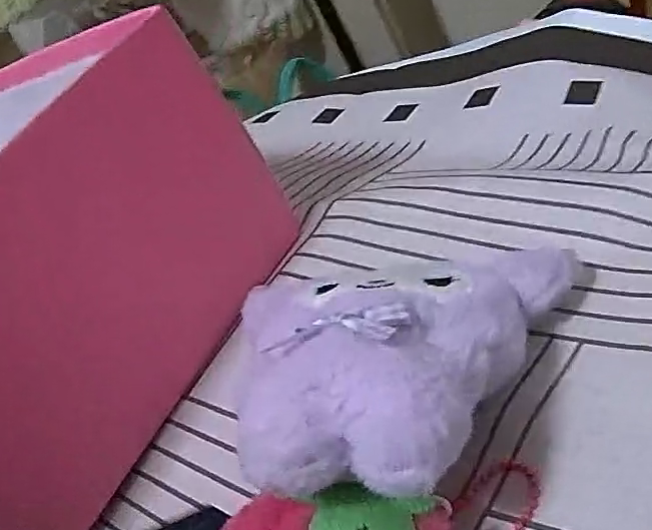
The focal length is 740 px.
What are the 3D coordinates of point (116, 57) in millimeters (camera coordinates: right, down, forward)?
(-70, -71, 238)

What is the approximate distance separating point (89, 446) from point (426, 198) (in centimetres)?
15.8

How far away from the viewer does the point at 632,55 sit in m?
0.322

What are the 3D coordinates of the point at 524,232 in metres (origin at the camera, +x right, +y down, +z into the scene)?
(0.069, -0.012, 0.256)

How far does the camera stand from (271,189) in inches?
11.66

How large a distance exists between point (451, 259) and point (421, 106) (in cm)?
14.6

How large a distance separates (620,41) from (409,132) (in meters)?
0.115

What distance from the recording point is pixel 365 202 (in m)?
0.308

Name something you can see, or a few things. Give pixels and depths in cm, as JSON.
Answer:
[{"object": "pink box", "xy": [2, 340], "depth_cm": 21.1}, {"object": "purple plush", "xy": [382, 370], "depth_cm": 15.6}]

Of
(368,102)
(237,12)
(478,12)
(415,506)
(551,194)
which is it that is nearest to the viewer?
(415,506)

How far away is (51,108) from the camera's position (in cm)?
22.2

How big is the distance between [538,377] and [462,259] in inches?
2.65

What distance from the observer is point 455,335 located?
176 millimetres

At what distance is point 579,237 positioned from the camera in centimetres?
24.1

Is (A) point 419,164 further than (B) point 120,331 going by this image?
Yes

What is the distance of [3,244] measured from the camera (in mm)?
211

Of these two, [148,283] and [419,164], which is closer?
[148,283]

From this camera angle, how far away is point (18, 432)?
216mm
